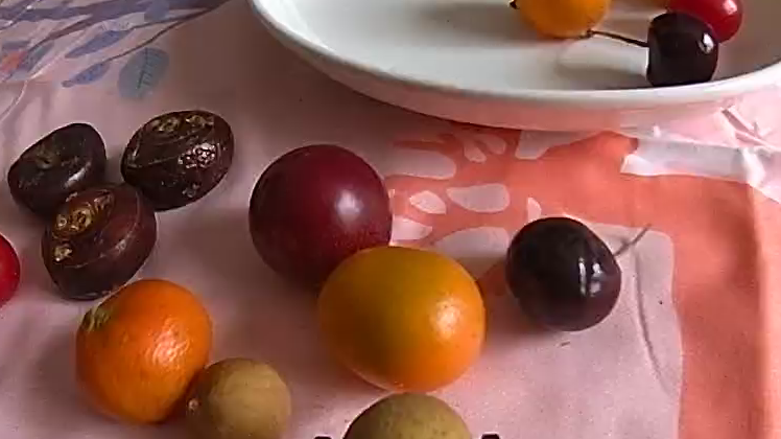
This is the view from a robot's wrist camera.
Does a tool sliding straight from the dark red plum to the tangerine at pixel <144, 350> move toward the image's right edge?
no
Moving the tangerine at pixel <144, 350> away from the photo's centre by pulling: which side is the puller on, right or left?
left
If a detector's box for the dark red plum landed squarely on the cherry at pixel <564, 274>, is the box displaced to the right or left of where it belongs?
right
